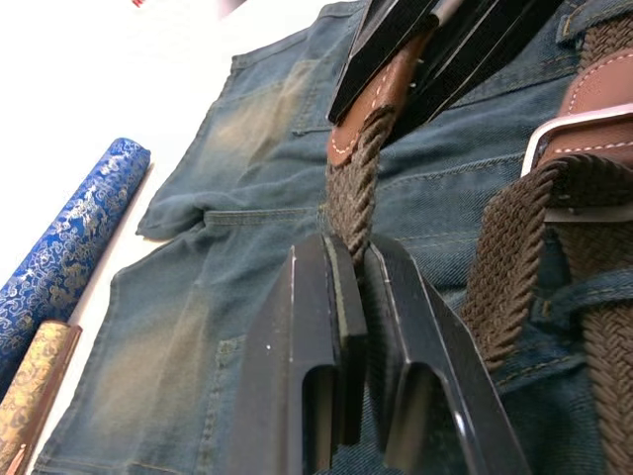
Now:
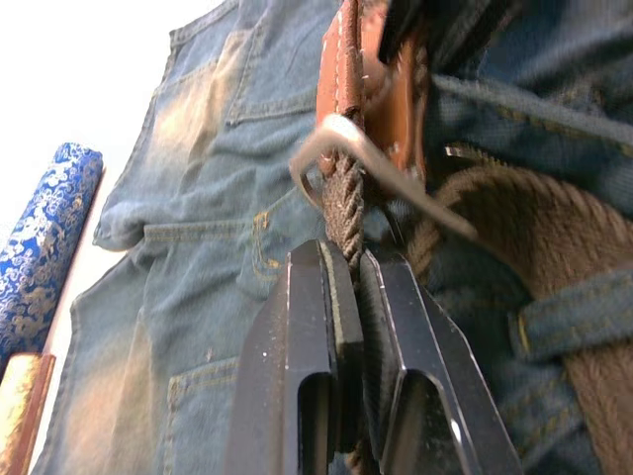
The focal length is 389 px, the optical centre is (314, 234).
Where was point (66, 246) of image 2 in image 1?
[106, 231]
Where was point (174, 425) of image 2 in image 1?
[221, 379]
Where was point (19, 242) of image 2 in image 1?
[67, 220]
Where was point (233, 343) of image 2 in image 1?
hidden
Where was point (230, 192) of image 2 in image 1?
[292, 185]
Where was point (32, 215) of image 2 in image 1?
[82, 197]
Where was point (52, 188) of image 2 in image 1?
[104, 176]
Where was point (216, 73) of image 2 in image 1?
[283, 92]
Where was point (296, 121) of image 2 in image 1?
hidden
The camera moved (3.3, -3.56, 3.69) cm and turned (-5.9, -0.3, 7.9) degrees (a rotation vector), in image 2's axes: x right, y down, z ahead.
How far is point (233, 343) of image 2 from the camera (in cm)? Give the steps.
Match in image 1: hidden, so can't triangulate
Depth by eye ~ 20.2 cm
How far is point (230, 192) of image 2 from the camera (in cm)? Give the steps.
Match in image 1: (292, 185)
Lens distortion: small
Corrected for the turn = (292, 185) rotated by (5.9, 0.3, -7.9) degrees = (284, 147)
Parallax in x = 284 - 230 = 54 px
Pixels from centre = 284 - 314 = -30 px
Depth = (focal length * move right - pixels from centre * move ahead) / parallax = (389 * 3.3 - (-30) * 3.69) / 54 = (1283.7 - (-110.7)) / 54 = 1394.4 / 54 = 25.8 cm
